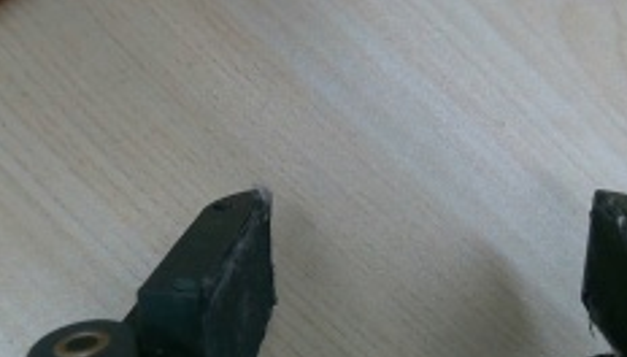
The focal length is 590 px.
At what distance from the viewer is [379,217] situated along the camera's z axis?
0.117 meters

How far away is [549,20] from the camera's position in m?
0.131

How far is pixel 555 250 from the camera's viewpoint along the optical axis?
117 mm

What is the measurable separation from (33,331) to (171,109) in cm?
4.8

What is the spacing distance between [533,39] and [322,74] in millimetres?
49

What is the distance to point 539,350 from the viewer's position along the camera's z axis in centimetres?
11.1

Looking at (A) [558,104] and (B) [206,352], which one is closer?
(B) [206,352]

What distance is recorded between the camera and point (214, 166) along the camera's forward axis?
118 mm

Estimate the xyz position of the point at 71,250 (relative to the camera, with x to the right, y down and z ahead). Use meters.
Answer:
(-0.044, 0.013, 0.113)

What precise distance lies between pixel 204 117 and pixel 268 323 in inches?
1.68

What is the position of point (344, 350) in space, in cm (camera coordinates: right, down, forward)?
(0.6, 3.2, 11.0)

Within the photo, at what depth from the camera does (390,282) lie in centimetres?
11.4

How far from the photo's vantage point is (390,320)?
0.366 feet

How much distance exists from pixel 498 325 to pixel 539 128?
0.043m

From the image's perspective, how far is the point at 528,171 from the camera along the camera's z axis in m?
0.121

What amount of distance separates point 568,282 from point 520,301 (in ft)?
0.037

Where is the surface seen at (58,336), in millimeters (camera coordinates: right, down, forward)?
(-28, 17, 67)

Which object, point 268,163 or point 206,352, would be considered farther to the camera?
point 268,163

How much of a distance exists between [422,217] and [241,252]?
5.0cm

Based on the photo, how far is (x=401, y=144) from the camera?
0.397 feet

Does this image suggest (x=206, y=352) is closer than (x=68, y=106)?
Yes
